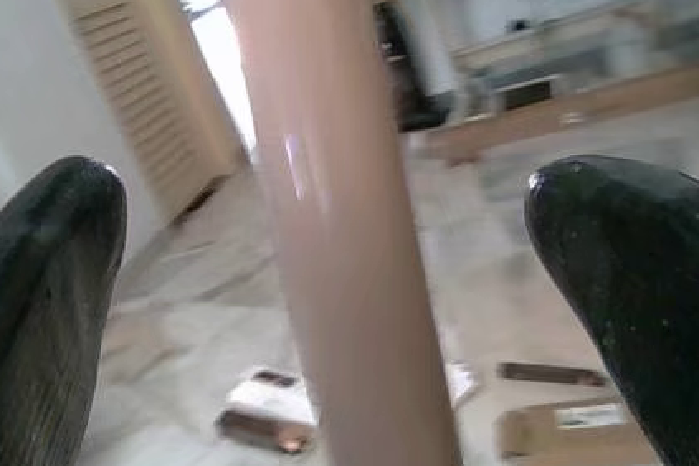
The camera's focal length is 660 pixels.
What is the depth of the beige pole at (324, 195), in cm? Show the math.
Actual size ≈ 1.7 cm
Edge pixels: (269, 208), (403, 177)
Size in pixels = sqrt((403 - 269)^2 + (208 - 177)^2) = 138 px
Depth = focal length * actual size / size in pixels = 660 * 1.7 / 138 = 8.1 cm
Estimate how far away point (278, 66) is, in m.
0.079
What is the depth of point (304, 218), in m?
0.079
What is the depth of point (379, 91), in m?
0.080
